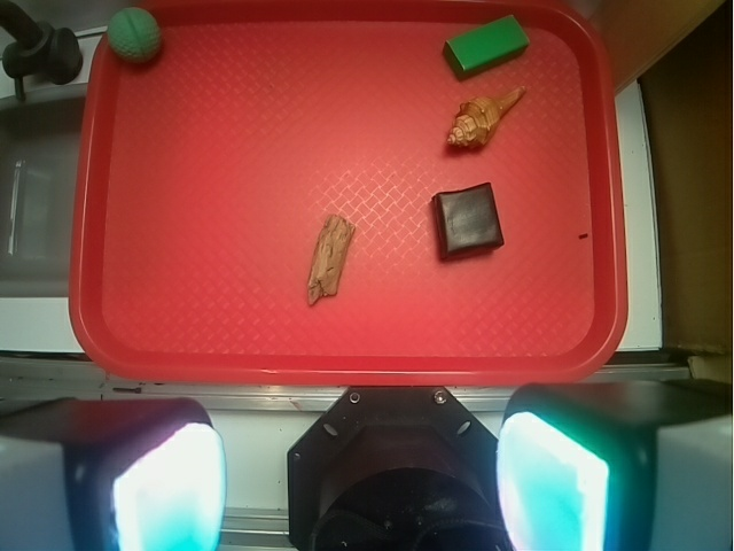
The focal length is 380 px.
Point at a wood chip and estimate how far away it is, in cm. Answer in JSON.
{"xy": [329, 260], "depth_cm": 25.8}
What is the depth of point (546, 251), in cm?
26.7
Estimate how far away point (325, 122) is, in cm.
27.8
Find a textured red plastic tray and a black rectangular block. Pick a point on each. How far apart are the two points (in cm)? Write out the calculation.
Textured red plastic tray: at (344, 333), depth ≈ 26.8 cm
Black rectangular block: at (467, 222), depth ≈ 25.1 cm
Difference across the image ≈ 11.2 cm
Depth difference = 26.8 - 25.1 = 1.7 cm
Straight-line distance = √(difference across the image² + depth difference²) = √(11.2² + 1.7²) = 11.3 cm
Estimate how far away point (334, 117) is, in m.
0.28
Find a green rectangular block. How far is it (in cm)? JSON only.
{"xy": [486, 46], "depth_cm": 26.6}
